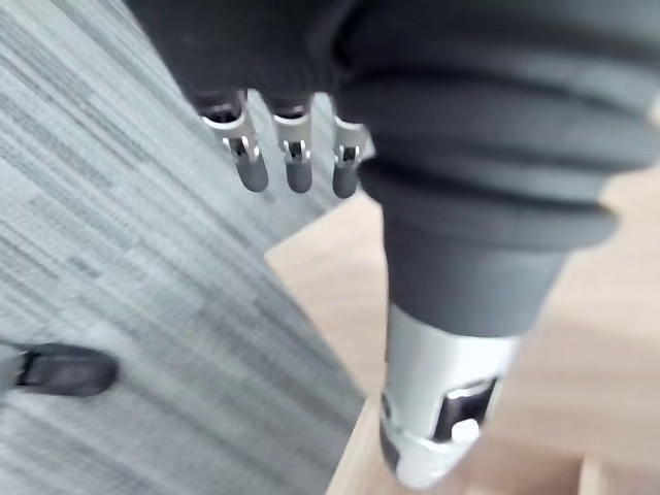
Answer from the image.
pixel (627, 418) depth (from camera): 22.8 cm
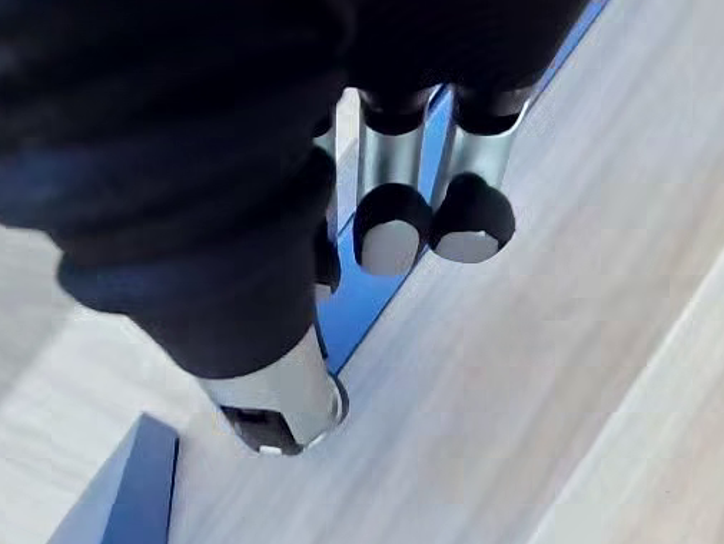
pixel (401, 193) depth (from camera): 11.7 cm
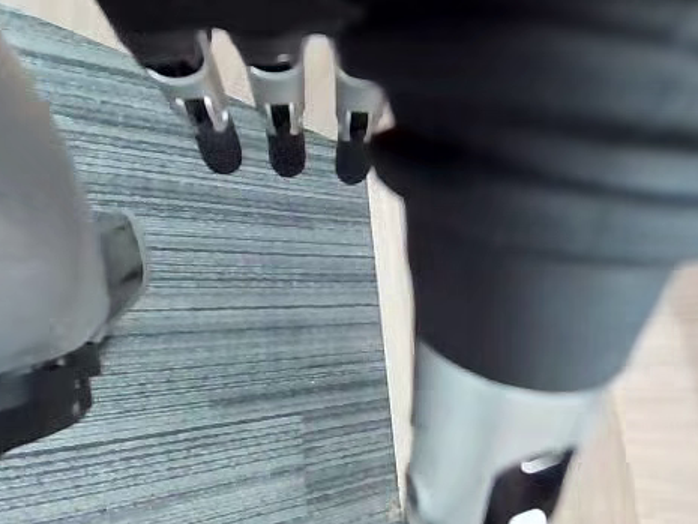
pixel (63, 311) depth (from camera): 9.5 cm
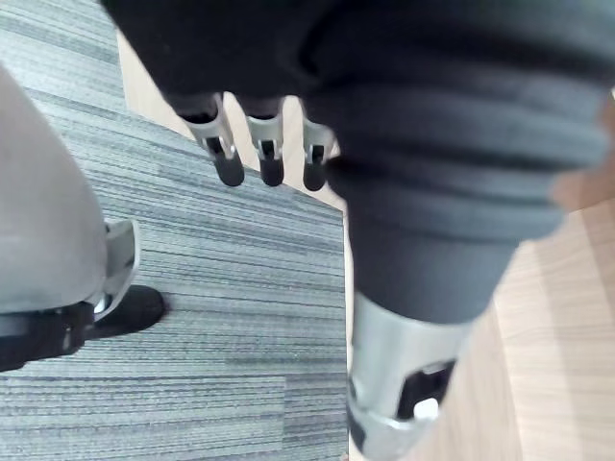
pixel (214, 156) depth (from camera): 13.8 cm
